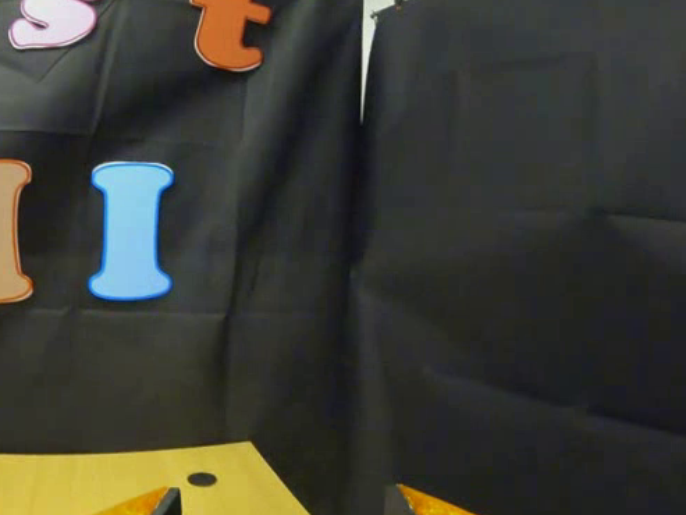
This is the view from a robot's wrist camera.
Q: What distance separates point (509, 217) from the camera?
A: It's about 796 millimeters away.
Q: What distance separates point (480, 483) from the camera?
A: It's about 730 millimeters away.
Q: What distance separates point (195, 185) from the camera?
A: It's about 932 millimeters away.
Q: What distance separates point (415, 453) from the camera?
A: It's about 873 millimeters away.
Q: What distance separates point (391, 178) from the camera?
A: It's about 1069 millimeters away.
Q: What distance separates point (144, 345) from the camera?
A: It's about 830 millimeters away.
